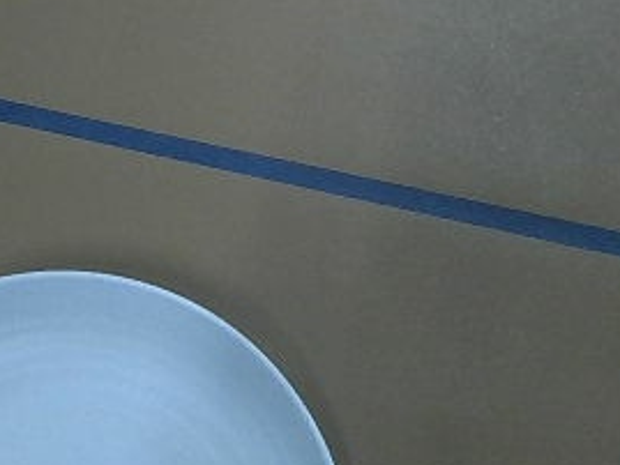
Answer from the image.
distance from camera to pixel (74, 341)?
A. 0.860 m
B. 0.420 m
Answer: B
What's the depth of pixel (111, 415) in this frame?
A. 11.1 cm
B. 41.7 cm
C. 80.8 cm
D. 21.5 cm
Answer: B
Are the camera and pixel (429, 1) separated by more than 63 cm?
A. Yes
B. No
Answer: B
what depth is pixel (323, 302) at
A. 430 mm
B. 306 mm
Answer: A
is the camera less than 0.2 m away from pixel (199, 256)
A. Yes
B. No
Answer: B
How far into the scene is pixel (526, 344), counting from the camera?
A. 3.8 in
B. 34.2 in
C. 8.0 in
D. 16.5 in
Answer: D
